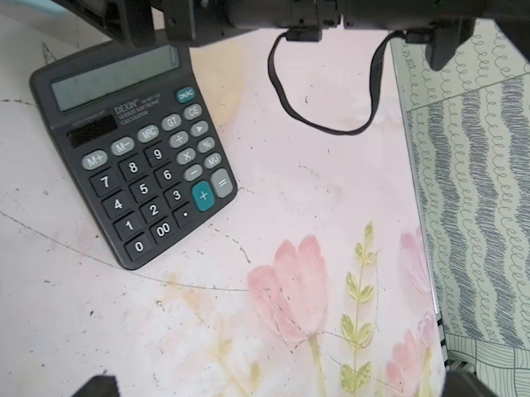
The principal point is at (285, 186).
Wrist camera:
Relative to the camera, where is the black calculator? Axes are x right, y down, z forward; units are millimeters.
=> (-117, -53, 278)
